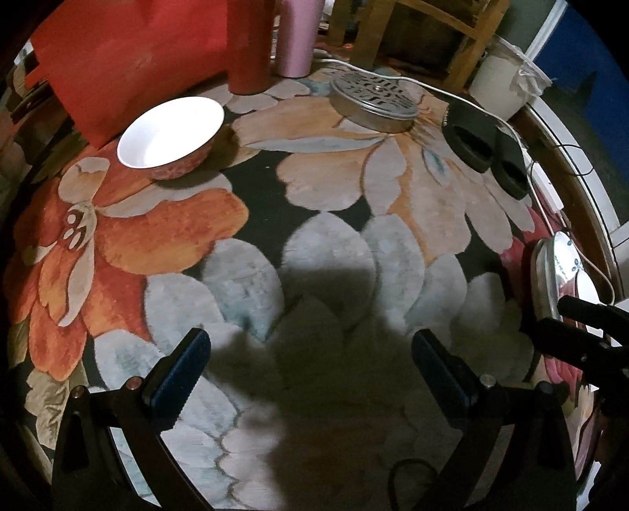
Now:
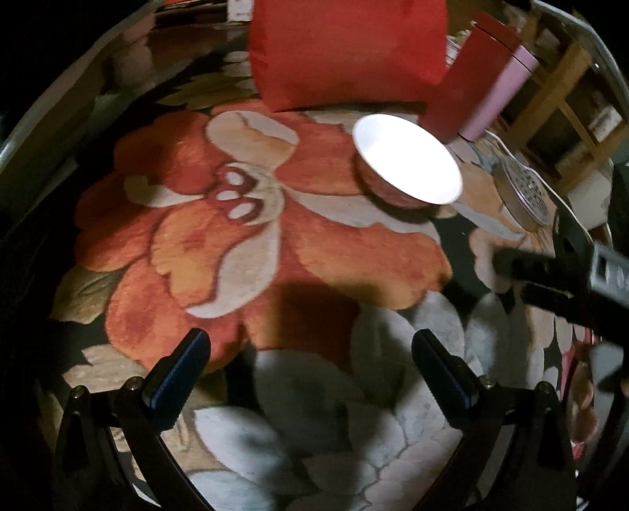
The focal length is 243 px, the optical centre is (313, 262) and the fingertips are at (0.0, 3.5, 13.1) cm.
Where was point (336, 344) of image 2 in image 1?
[136, 317]
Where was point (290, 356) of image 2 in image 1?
[110, 337]
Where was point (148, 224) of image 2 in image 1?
[35, 276]
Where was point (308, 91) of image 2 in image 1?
[111, 121]
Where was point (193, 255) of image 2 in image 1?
[55, 285]
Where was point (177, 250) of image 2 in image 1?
[49, 286]
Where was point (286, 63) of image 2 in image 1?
[83, 114]
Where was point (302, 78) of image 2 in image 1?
[101, 115]
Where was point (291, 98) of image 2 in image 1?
[103, 133]
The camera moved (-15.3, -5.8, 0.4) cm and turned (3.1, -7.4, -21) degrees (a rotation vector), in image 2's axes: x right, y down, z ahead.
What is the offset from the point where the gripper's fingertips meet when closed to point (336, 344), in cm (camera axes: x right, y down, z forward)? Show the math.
In image 1: (136, 317)
Lens distortion: too large to triangulate
Depth by eye: about 17.4 cm
Right of the camera: about 1.7 cm
Down from the camera: about 6.1 cm
Offset = (right, down, depth) - fingertips = (1.7, 6.1, 17.4) - (0.0, 3.5, 13.1) = (1.7, 2.6, 4.3) cm
Would closing now pinch that exact spot? no
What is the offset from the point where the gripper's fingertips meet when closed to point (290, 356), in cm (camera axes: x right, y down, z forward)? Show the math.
In image 1: (110, 337)
Lens distortion: too large to triangulate
Depth by eye: about 16.4 cm
Right of the camera: about -1.6 cm
Down from the camera: about 6.8 cm
Offset = (right, down, depth) - fingertips = (-1.6, 6.8, 16.4) - (0.0, 3.5, 13.1) = (-1.6, 3.3, 3.3) cm
Would closing now pinch that exact spot? no
